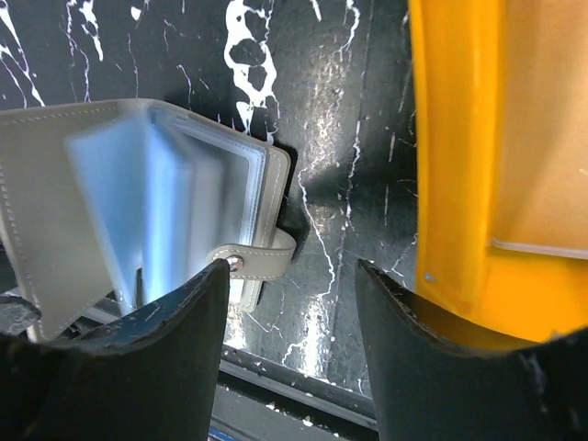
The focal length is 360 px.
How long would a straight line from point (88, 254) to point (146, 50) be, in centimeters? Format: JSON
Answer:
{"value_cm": 10.1}
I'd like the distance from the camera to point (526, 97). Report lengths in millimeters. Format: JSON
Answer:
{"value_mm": 114}
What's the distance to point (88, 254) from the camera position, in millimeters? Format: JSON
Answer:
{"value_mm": 160}
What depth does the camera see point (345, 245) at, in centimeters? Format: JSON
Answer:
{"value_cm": 17.5}
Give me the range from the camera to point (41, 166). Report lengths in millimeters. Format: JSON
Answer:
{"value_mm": 136}
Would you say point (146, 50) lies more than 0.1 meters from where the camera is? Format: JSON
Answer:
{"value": true}
